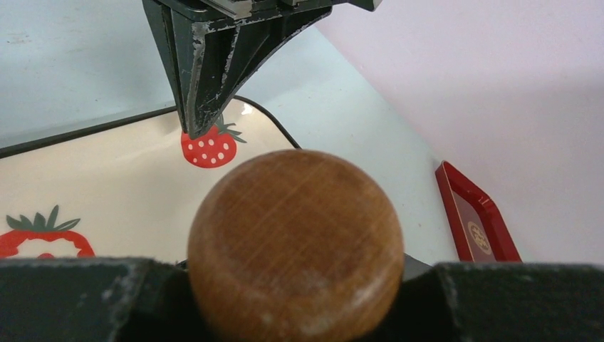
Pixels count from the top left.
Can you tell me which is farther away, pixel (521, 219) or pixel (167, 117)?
Pixel (521, 219).
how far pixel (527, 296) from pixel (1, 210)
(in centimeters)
19.6 cm.
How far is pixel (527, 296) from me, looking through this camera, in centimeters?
3.7 cm.
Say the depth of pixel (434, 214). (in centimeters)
43.2 cm.
